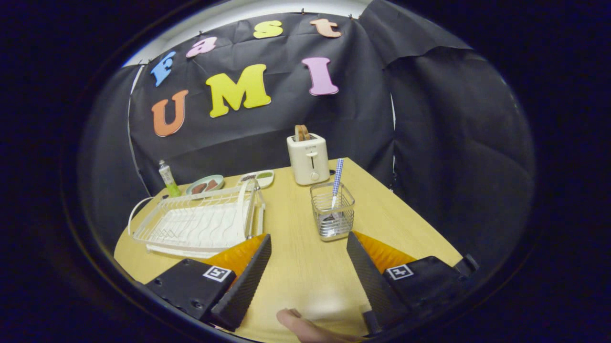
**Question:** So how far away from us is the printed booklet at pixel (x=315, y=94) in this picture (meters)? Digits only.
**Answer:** Not in this picture

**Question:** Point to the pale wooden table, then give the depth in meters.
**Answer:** (x=306, y=267), 0.228 m

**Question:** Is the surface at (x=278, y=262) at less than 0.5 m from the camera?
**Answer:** Yes

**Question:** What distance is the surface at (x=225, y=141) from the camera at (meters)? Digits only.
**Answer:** 0.715

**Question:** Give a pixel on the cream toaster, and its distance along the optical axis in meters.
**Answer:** (x=309, y=159), 0.493 m

